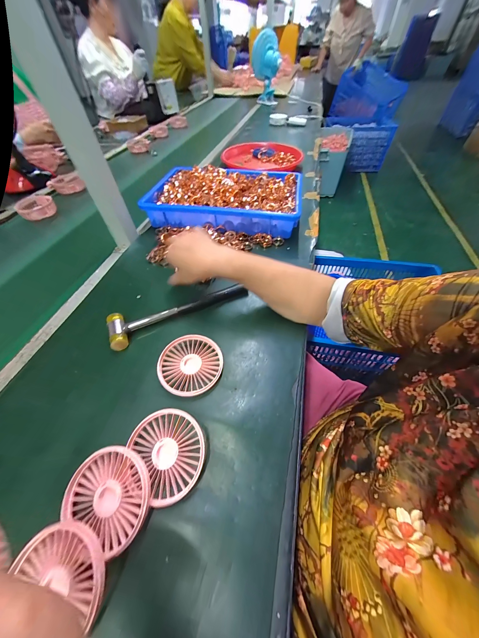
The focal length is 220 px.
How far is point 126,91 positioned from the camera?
115.4 cm

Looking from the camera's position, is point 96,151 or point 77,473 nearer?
point 77,473

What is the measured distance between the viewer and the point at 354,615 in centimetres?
16.1

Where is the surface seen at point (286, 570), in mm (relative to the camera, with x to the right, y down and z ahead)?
(43, 229, 199)

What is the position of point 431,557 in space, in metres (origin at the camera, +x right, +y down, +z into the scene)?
(0.130, 0.162, 0.149)

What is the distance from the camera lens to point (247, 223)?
0.488 m

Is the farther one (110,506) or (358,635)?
(110,506)

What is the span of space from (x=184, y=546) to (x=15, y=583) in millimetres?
142

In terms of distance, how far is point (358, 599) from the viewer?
164mm

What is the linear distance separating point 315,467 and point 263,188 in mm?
616

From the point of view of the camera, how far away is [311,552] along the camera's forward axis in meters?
0.241

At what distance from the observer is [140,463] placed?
231mm

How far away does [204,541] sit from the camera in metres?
0.217

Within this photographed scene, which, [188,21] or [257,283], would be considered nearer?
[257,283]

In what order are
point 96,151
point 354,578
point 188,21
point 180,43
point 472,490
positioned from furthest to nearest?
point 180,43 → point 188,21 → point 96,151 → point 354,578 → point 472,490

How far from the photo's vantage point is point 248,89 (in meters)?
1.536

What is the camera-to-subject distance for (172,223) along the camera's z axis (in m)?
0.514

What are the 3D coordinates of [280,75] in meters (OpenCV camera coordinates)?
(0.353, -2.120, 1.909)

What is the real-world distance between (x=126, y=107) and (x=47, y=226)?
111.4 centimetres

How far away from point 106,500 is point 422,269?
1231mm

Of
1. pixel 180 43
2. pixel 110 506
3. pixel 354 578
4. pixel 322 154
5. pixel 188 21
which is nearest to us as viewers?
pixel 354 578

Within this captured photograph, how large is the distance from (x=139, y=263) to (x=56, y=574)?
0.464 metres

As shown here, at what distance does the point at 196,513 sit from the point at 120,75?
1.866 m
